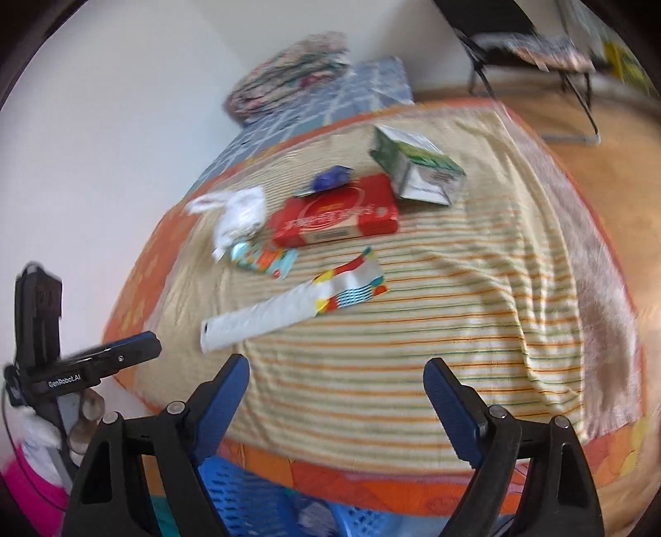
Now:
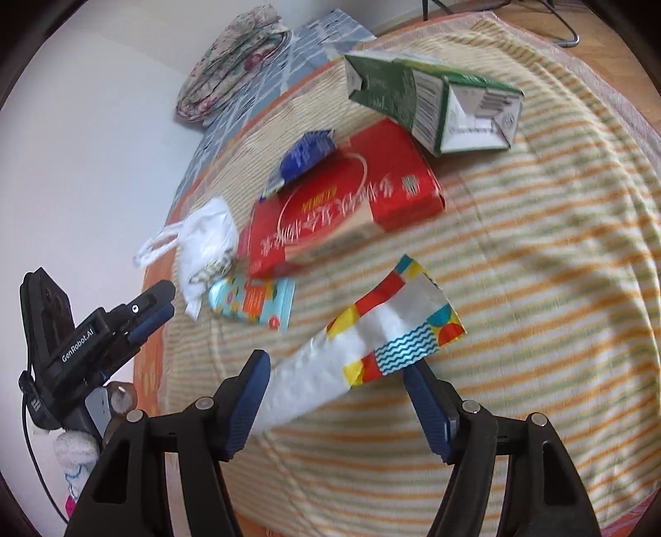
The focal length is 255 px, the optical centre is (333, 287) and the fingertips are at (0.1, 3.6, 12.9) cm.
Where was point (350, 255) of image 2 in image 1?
[337, 244]
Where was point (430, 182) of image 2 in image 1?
[392, 212]
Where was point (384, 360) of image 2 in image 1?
[340, 299]
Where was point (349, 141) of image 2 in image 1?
[359, 180]
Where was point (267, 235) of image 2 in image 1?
[292, 219]
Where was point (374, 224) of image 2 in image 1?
[357, 229]
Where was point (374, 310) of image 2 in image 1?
[343, 273]
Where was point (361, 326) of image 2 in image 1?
[333, 280]
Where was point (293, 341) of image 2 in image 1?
[287, 285]
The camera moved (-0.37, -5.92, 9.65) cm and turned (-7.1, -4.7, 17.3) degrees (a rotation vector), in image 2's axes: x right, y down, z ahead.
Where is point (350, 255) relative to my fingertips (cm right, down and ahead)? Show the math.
Match in image 1: (337, 244)
Lens distortion: small
Corrected for the turn = (337, 244) rotated by (7.1, 4.7, -17.3) degrees = (340, 209)
Shift in y = 209 - 255 = -46 px
Pixels from centre = 209 - 287 = -78 px
Depth = (focal length · move down - pixels from centre · move ahead) / shift = (255 · (-5.92) - (-78) · 9.65) / (-46) = (-1509.6 - (-752.7)) / (-46) = -756.9 / (-46) = 16.5 cm
Right of the camera = (x - centre x) · depth / focal length = (350 - 333) · 16.5 / 255 = 1.1 cm
Down from the camera = (y - centre y) · depth / focal length = (255 - 287) · 16.5 / 255 = -2.1 cm
From the fingertips = (right, down, depth) - fingertips = (1.1, -2.1, 16.5) - (0.1, 3.6, 12.9) = (1.0, -5.7, 3.6) cm
Between the fingers? no
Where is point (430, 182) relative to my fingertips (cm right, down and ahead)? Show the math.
Match in image 1: (392, 212)
Lens distortion: too large to triangulate
Depth ≈ 11.4 cm
Right of the camera ≈ 4.9 cm
Down from the camera ≈ -5.3 cm
From the fingertips = (right, down, depth) - fingertips = (4.9, -5.3, 11.4) - (0.1, 3.6, 12.9) = (4.8, -8.9, -1.5) cm
Between the fingers? no
